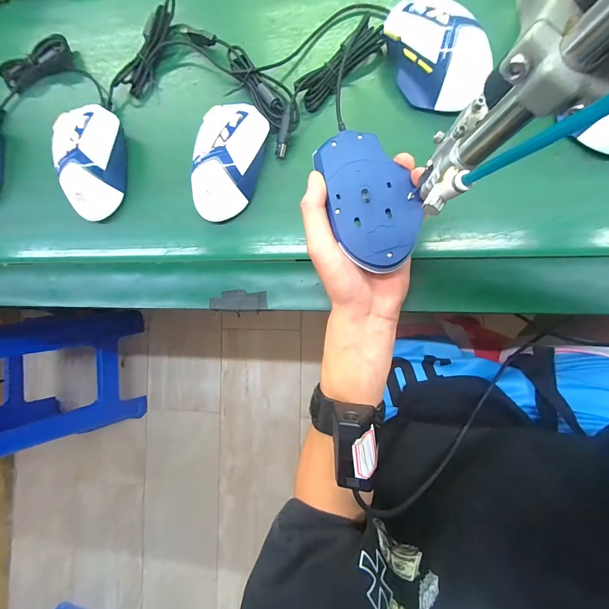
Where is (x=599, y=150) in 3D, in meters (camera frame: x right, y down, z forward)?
(0.260, -0.135, 0.264)

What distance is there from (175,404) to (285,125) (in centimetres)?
115.0

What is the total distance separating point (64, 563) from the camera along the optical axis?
1.35 metres

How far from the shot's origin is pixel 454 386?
435 millimetres

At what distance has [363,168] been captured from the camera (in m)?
0.24

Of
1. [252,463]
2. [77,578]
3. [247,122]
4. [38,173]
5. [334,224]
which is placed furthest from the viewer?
[77,578]

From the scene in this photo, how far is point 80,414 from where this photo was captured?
1.02m

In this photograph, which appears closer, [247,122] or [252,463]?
[247,122]

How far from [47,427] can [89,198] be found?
3.135ft

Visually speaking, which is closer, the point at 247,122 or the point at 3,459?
the point at 247,122

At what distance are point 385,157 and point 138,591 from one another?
73.46 inches

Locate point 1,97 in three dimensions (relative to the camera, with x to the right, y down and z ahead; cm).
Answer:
(-41.2, -28.2, 40.7)

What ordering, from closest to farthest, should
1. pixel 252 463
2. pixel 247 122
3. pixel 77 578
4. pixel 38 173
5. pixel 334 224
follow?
pixel 334 224 → pixel 247 122 → pixel 38 173 → pixel 252 463 → pixel 77 578

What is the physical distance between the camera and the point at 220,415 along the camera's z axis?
1.15 metres

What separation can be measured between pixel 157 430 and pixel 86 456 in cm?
32.4

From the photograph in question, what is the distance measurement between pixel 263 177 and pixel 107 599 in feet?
6.23

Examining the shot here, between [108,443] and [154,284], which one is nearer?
[154,284]

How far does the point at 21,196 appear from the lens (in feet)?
1.32

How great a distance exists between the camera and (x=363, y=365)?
0.26 metres

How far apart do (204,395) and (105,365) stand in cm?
35.3

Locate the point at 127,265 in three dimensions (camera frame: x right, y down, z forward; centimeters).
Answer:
(-20.0, -4.4, 33.7)

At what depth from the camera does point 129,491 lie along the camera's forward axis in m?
1.26

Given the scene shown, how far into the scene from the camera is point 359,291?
0.24 metres
